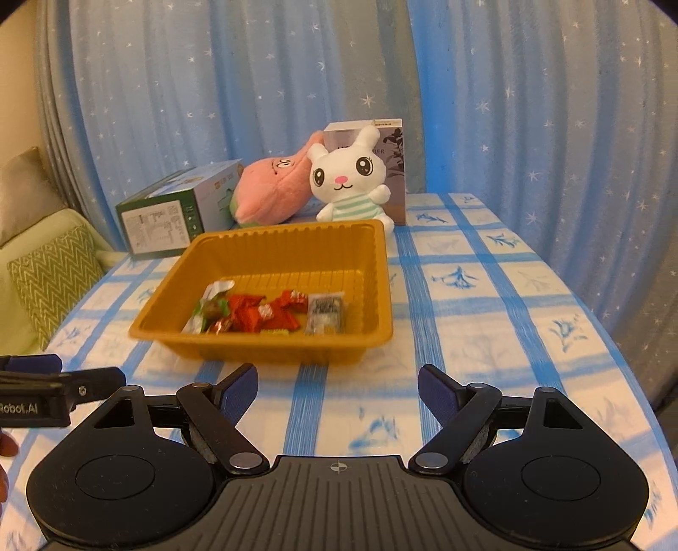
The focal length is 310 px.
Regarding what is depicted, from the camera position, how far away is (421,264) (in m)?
0.446

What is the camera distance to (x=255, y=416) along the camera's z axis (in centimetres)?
27.2

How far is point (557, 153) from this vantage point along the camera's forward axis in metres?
0.545

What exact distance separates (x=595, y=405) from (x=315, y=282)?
372mm

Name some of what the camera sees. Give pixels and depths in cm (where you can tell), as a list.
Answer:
- clear dark packet [325, 312]
- silver packet [209, 293]
- pink plush [271, 190]: 54.6 cm
- white rabbit plush [348, 177]: 45.2 cm
- orange plastic tray [288, 236]: 42.5 cm
- grey box [391, 170]: 50.5 cm

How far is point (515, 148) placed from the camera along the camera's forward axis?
58.1 centimetres

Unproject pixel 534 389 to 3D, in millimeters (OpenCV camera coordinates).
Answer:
(189, 92, 254)

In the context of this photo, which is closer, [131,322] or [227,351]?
[227,351]

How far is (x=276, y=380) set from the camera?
1.002ft

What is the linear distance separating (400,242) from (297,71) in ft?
1.778

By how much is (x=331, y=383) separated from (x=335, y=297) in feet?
0.347

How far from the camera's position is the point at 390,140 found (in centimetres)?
47.8

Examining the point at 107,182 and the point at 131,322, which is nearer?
the point at 131,322

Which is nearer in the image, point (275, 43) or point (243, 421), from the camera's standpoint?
point (243, 421)

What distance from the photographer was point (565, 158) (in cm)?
53.7

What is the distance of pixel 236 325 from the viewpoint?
338 mm

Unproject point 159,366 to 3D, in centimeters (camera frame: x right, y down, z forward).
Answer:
(-21.4, 8.8, 33.0)

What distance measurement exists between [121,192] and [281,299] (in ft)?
3.831
